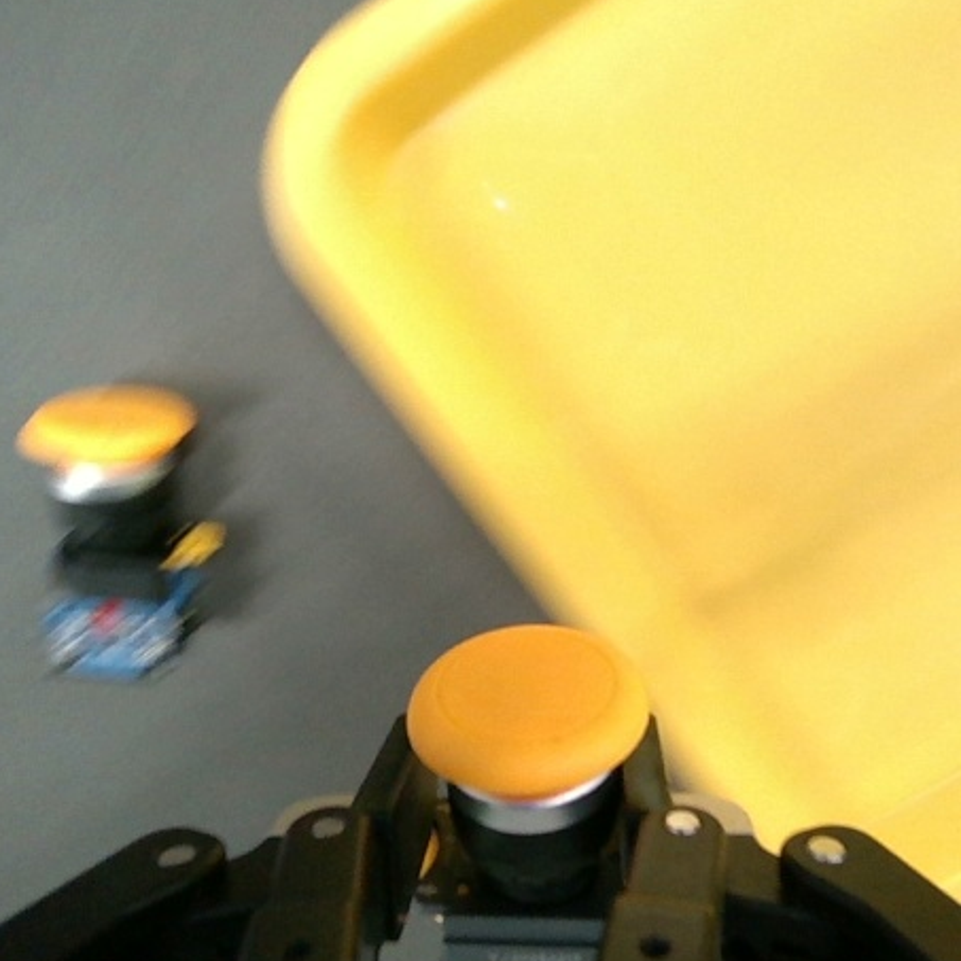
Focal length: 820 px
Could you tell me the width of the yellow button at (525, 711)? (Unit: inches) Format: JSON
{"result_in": 1.5}
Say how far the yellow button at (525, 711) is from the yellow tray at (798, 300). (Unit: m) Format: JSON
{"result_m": 0.157}
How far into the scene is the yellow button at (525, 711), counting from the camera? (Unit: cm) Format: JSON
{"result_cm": 13.0}
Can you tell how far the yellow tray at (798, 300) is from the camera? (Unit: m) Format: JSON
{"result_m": 0.236}
